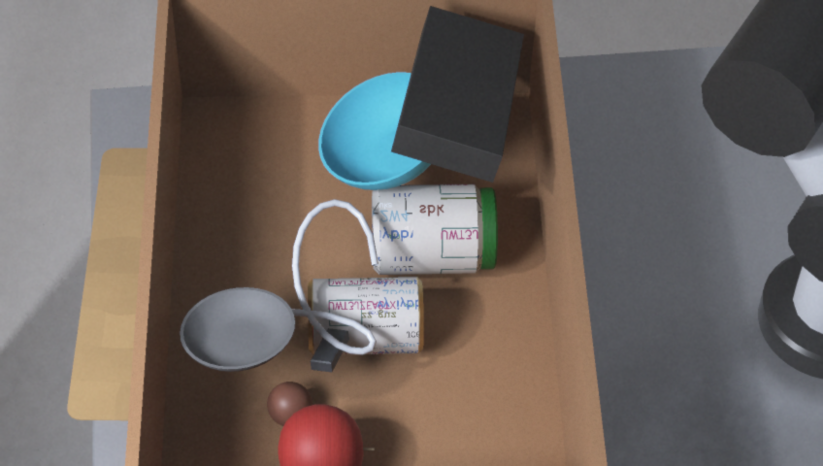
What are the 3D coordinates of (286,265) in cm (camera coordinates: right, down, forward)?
(-12.6, 3.3, 185.8)

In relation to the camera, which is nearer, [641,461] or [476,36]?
[641,461]

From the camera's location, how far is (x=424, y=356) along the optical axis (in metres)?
1.792

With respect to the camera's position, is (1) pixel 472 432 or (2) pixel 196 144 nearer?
(1) pixel 472 432

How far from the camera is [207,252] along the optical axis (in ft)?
6.123

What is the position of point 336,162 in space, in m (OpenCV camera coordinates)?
(-0.075, -0.071, 1.837)

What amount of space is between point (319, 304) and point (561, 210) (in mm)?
245

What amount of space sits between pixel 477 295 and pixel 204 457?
0.323 metres

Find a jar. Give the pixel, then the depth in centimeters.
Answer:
[435, 229], 179.0 centimeters

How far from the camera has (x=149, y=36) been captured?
3064 mm

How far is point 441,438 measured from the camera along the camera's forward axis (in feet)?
5.692

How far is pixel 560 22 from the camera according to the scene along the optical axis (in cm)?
310.3

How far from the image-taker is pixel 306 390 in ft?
5.657

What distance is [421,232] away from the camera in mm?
1789

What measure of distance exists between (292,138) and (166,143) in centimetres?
19.5

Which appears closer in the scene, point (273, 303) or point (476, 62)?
point (273, 303)

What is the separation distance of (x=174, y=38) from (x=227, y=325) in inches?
14.82

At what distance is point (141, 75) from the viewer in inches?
118.44

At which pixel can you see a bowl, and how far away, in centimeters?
(368,136), 186.7 centimeters
